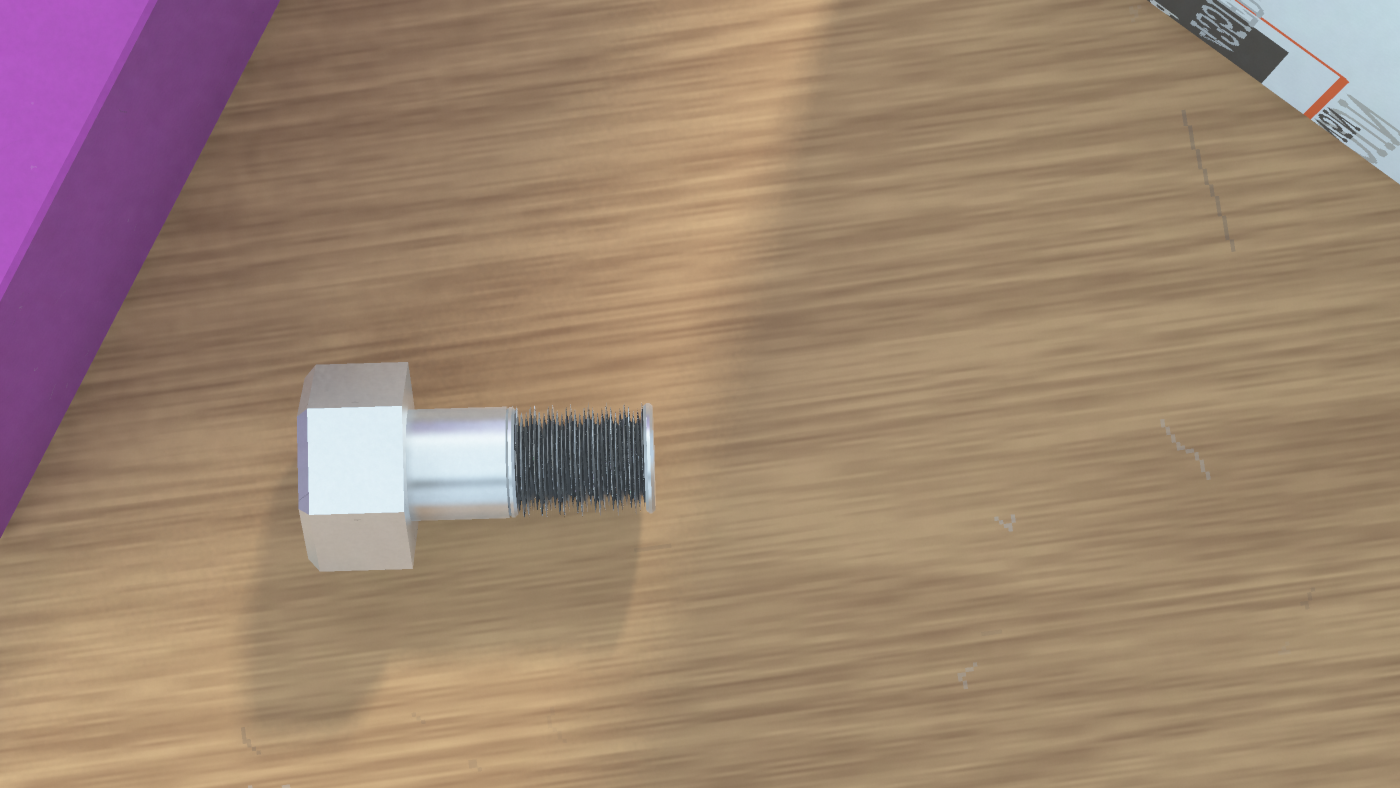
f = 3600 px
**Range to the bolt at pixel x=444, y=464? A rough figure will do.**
492 mm

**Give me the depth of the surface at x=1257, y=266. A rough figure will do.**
515 mm

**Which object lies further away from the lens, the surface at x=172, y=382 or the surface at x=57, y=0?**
the surface at x=172, y=382

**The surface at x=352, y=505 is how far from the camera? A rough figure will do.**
487 mm

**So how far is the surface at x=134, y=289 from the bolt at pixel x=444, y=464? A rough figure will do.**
57 mm

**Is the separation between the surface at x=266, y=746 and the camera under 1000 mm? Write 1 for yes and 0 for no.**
1

